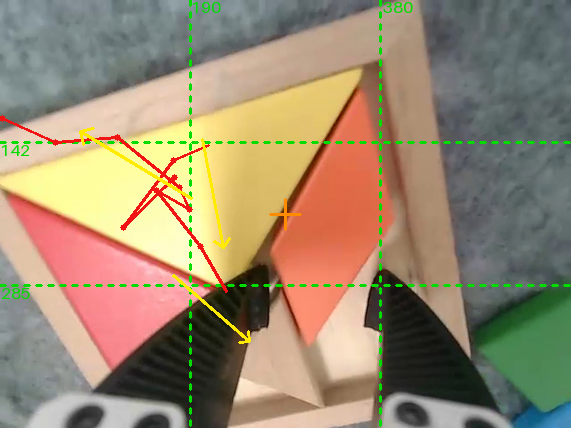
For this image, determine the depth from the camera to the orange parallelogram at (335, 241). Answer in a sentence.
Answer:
From where the picture was taken, the orange parallelogram at (335, 241) is about 113 millimetres away.
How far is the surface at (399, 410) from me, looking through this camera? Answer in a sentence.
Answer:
Measured from the camera, the surface at (399, 410) is 73 millimetres away.
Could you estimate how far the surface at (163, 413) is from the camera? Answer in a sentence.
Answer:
The image puts the surface at (163, 413) at a depth of 72 millimetres.
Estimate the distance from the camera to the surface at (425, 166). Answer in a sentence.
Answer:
The surface at (425, 166) appears at a camera distance of 101 millimetres.
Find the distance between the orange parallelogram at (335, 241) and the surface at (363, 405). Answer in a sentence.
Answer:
The Euclidean distance from the orange parallelogram at (335, 241) to the surface at (363, 405) measures 63 millimetres.
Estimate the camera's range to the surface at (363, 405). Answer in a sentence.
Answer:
In camera coordinates, the surface at (363, 405) has a depth of 137 millimetres.
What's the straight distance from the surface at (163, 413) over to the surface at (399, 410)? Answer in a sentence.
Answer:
A string stretched from the surface at (163, 413) to the surface at (399, 410) would measure 42 millimetres.
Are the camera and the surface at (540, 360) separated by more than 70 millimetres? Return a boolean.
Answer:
true
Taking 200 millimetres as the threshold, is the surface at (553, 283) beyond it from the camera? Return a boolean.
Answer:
false
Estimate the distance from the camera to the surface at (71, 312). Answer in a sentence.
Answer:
Measured from the camera, the surface at (71, 312) is 122 millimetres away.
